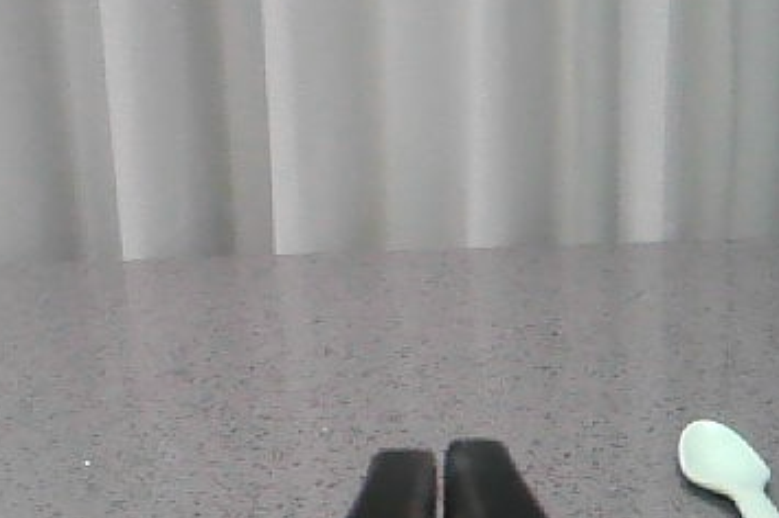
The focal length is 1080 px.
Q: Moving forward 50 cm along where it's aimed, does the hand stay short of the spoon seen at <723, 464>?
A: Nope.
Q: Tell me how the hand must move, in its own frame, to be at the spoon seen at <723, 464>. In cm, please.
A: Go 11.7 cm to the right, 16.3 cm down and 25.8 cm forward.
